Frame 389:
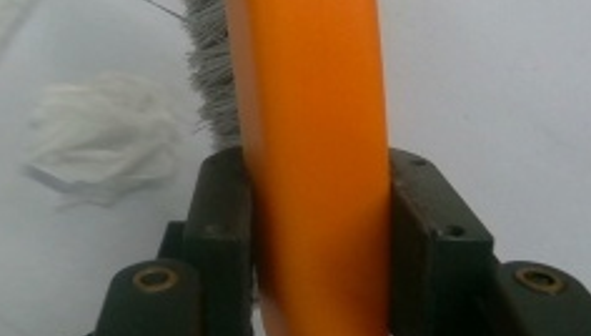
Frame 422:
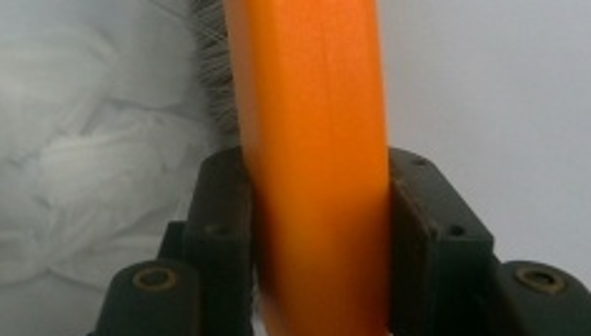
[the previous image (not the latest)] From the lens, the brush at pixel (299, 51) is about 82 mm away.
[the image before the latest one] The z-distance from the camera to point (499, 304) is 70 mm.
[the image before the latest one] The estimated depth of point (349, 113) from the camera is 84 mm.
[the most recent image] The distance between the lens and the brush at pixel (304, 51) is 81 mm.
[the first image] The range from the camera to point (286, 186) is 85 mm.
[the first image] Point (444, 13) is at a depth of 247 mm.
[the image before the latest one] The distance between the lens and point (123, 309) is 64 mm.
